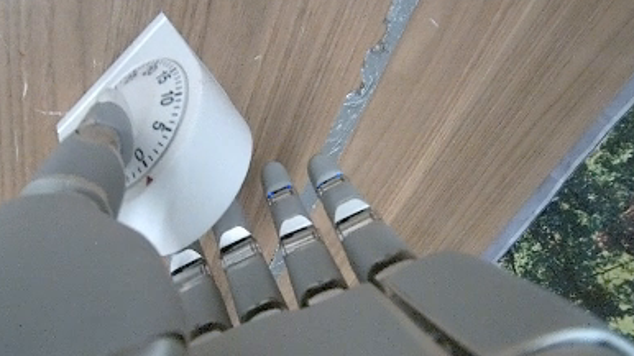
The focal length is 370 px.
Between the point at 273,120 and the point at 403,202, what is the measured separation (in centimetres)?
15.7

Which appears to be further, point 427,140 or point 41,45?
point 427,140

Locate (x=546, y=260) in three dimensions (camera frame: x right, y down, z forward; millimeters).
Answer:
(224, 81, 430)

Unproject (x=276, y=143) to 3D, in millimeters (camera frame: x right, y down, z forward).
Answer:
(-29, -20, 248)

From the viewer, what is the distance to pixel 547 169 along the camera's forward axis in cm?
42.8

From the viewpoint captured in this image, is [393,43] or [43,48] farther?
[393,43]

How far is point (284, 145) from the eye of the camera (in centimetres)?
25.2

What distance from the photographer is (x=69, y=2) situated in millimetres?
153

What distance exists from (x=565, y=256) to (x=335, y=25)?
0.334 m

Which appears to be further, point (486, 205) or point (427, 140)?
point (486, 205)

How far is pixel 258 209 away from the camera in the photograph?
26.9 cm

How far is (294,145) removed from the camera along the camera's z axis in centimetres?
25.7

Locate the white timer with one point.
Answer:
[163, 145]

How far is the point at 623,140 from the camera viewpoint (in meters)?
0.404

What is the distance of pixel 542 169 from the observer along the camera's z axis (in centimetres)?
42.4

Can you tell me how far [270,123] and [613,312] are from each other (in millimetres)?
357

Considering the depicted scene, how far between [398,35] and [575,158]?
0.267 metres

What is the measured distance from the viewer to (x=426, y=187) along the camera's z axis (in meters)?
0.352
